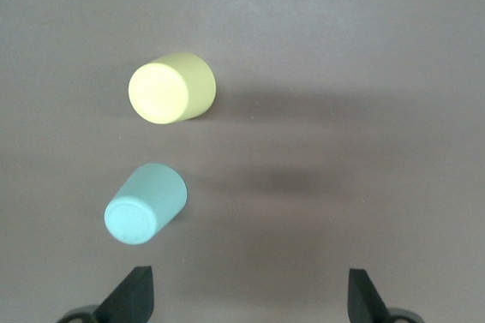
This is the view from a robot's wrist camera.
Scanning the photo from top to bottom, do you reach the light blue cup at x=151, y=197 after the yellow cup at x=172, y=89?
yes
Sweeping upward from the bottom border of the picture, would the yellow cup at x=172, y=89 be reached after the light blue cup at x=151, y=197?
yes
